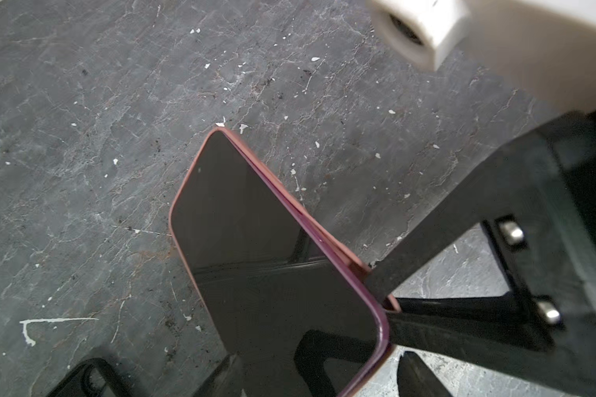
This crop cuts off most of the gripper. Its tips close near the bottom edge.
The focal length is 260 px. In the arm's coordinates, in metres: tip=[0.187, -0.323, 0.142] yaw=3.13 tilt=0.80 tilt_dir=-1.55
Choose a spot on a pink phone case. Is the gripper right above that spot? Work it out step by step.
Pink phone case: at (346, 261)
Going straight down, the gripper lands at: (321, 366)
Error right in the image ≈ 0.011 m
Error up in the image ≈ 0.039 m
Image right, in the arm's axes = (cos(yaw), sin(yaw)) = (cos(3.13), sin(3.13)) = (-1.000, 0.012)
Image up, in the arm's axes = (-sin(yaw), cos(yaw)) = (-0.012, -1.000)
Move = error right × image right + error up × image up = 0.011 × (-1.000, 0.012) + 0.039 × (-0.012, -1.000) = (-0.011, -0.039) m
New position = tip + move = (0.187, -0.323) + (-0.011, -0.039) = (0.176, -0.362) m
Distance to move = √((-0.011)² + (-0.039)²) = 0.041 m
Lined up (within 0.02 m)? 0.041 ≥ 0.02, so no
